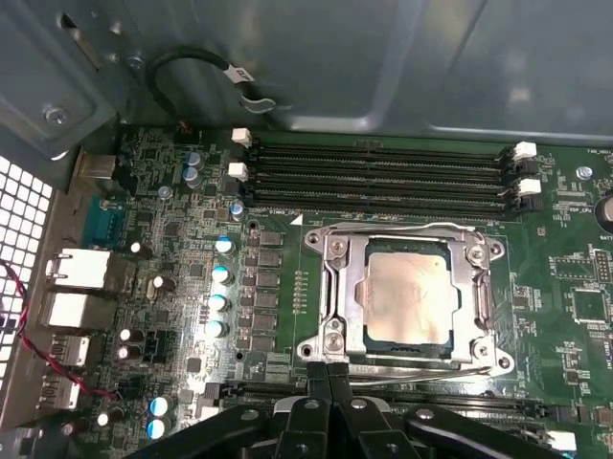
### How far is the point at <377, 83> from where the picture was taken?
17.8 cm

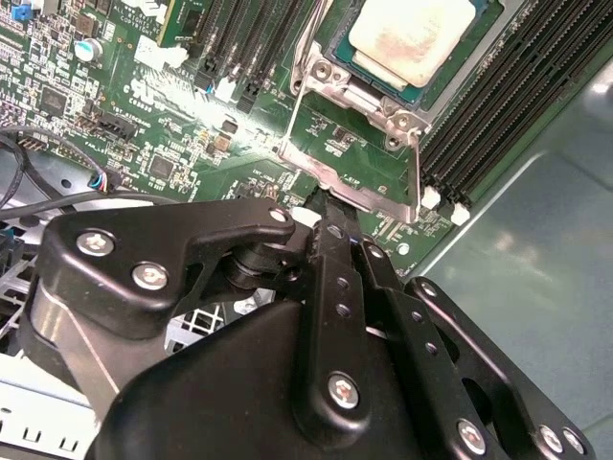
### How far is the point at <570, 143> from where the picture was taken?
17.7 cm

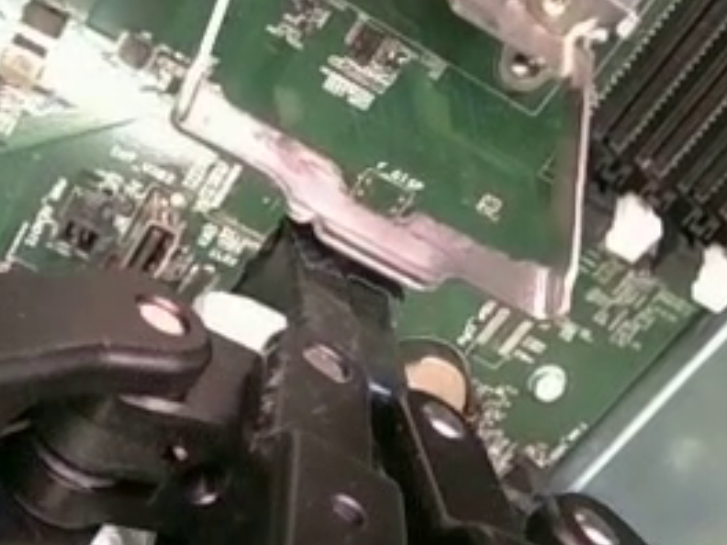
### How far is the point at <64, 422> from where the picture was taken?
10.4 cm

